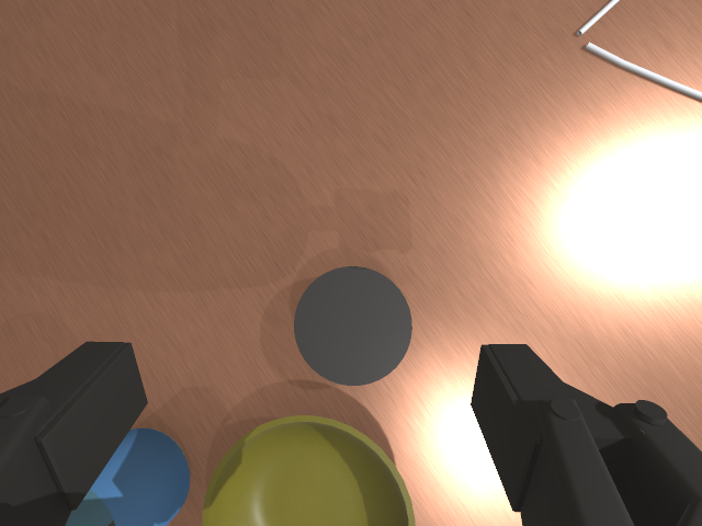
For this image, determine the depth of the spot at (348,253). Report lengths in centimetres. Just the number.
20.3
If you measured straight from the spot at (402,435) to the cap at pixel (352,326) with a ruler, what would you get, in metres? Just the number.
0.068
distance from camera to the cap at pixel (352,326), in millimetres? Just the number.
179
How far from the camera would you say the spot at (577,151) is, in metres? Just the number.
0.196
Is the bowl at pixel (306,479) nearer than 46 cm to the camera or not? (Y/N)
Y.
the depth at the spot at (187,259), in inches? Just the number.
8.3
